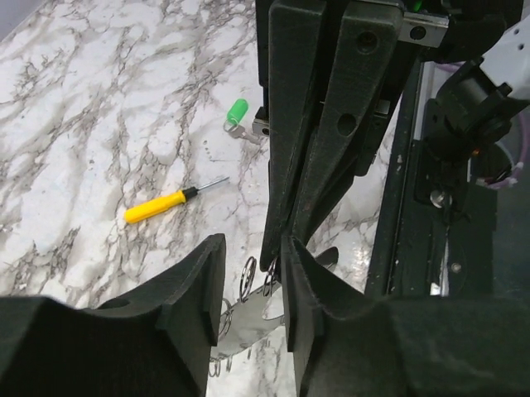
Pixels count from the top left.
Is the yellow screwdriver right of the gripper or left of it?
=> left
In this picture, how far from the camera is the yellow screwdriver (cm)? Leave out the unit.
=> 42.8
